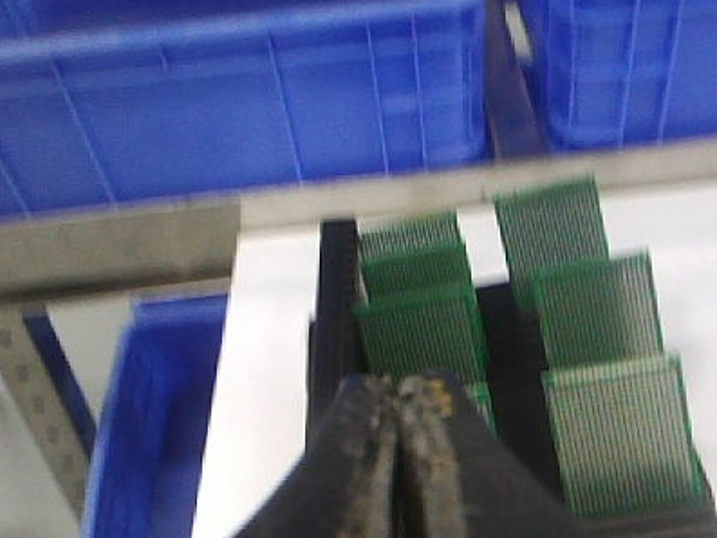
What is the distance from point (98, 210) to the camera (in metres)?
0.664

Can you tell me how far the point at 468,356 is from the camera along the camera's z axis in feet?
1.497

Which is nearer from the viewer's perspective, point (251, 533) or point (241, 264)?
point (251, 533)

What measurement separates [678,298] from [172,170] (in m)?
0.358

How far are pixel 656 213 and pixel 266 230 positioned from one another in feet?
0.939

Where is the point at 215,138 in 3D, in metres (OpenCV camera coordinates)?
(-0.099, -0.092, 0.619)

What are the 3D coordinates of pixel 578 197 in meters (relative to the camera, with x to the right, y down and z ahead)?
(0.125, -0.040, 0.496)

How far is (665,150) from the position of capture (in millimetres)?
631

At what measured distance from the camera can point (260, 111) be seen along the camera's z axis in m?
0.602

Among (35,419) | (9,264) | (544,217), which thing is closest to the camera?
(544,217)

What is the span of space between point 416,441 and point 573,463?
12.36 inches

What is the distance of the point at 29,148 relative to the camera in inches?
24.46

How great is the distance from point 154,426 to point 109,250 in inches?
19.70

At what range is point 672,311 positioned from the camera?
0.546 metres

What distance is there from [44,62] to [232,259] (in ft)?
0.671

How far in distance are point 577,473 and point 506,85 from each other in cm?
39.3

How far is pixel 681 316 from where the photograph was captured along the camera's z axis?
54.2cm

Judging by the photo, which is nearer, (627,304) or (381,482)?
(381,482)

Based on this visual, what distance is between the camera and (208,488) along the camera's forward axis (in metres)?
0.491

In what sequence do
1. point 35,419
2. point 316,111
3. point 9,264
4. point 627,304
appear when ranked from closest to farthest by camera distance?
point 627,304 < point 316,111 < point 9,264 < point 35,419

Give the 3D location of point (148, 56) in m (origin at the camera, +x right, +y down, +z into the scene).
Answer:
(-0.133, -0.135, 0.565)

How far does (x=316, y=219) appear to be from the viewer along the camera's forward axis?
0.665m

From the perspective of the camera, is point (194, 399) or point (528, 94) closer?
point (528, 94)
